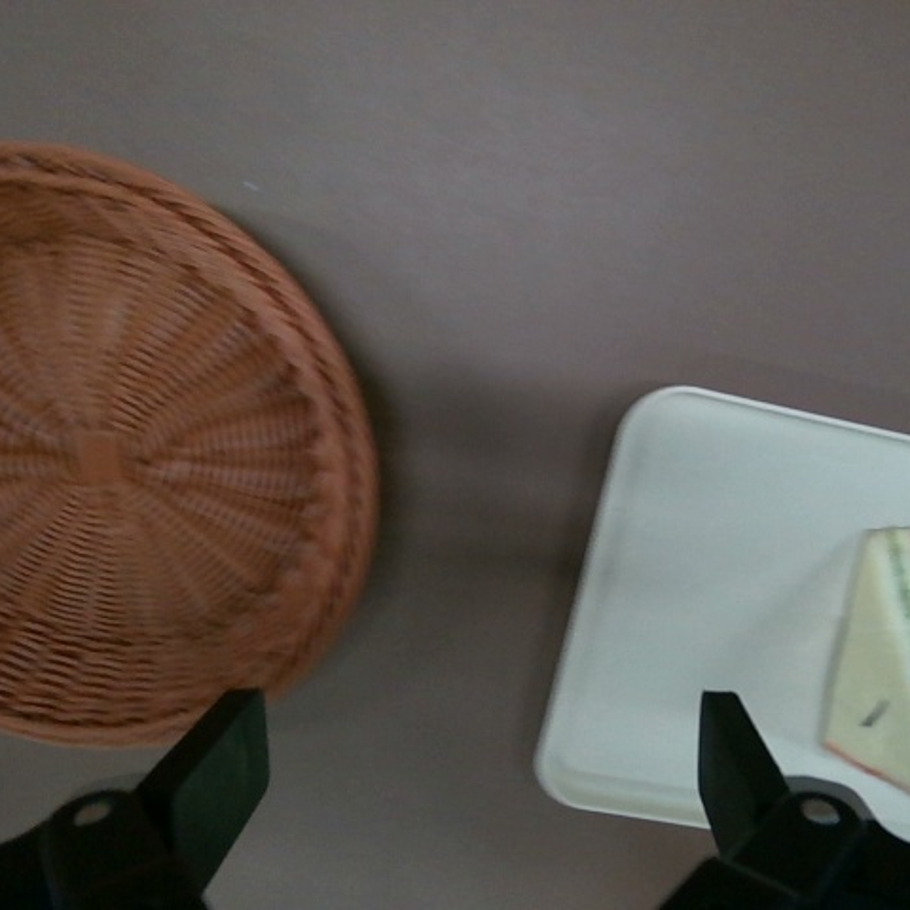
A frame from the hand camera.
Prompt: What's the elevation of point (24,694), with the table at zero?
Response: 4.0 centimeters

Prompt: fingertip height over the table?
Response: 24.5 centimeters

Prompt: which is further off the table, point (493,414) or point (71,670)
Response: point (71,670)

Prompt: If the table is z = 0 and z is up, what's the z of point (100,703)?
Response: 3.9 centimeters

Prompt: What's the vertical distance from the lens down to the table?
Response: 39.1 centimeters

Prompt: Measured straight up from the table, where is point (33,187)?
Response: 5.2 centimeters

